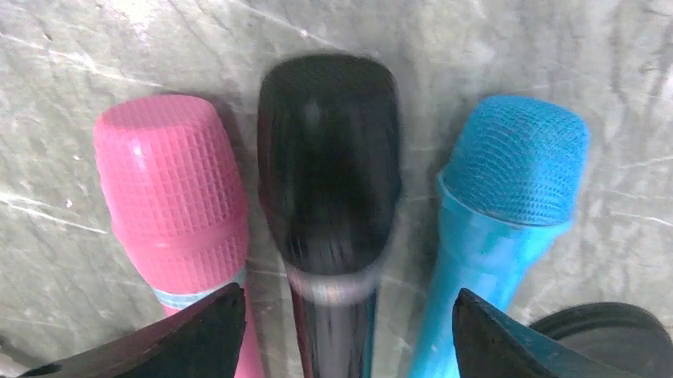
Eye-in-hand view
Operator: Suppose an object were set at the exact midpoint of the pink microphone at <173, 190> and the black microphone at <329, 201>. Would it show up left of the pink microphone at <173, 190> in the image?
Robot: no
Operator: Starting from the middle of the photo, should the arm slide right or left to touch the pink microphone at <173, 190>?
Robot: left
